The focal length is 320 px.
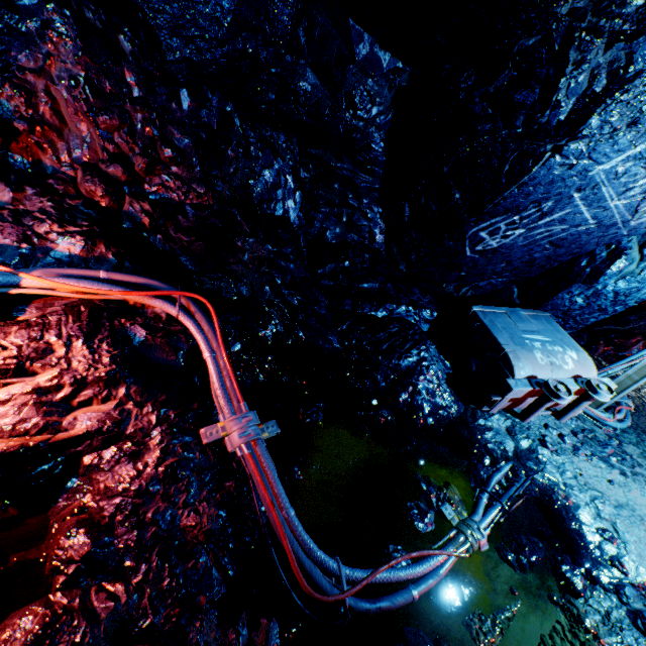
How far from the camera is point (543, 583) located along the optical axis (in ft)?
7.90

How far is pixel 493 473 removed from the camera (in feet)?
10.0

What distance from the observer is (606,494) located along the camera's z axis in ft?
10.7

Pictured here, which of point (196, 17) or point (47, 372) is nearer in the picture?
point (47, 372)

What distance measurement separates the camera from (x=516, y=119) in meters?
2.63

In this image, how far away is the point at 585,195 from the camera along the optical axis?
3.08 meters

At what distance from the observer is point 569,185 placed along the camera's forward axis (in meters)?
2.96

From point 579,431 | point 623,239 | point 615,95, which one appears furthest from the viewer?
point 579,431

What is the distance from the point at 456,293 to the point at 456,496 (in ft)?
9.47

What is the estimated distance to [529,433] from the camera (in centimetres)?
361

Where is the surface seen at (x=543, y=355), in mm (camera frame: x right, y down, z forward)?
(2565, 381, 3756)

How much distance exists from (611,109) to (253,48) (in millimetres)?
2712

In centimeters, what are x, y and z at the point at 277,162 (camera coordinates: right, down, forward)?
(-46, -161, 323)

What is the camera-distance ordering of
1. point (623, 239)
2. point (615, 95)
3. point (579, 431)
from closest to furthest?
point (615, 95), point (623, 239), point (579, 431)

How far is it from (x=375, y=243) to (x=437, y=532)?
3.21m

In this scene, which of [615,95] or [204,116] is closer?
[615,95]

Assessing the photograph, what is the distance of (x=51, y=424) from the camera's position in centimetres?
186

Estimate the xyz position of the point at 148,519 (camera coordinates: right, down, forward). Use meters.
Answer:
(-0.96, 1.08, 1.78)

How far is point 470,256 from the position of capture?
410 cm

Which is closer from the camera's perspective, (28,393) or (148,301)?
(28,393)

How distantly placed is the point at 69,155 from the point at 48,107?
33 centimetres

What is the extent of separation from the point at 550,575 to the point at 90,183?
15.4ft

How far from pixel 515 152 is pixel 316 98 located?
1830 millimetres
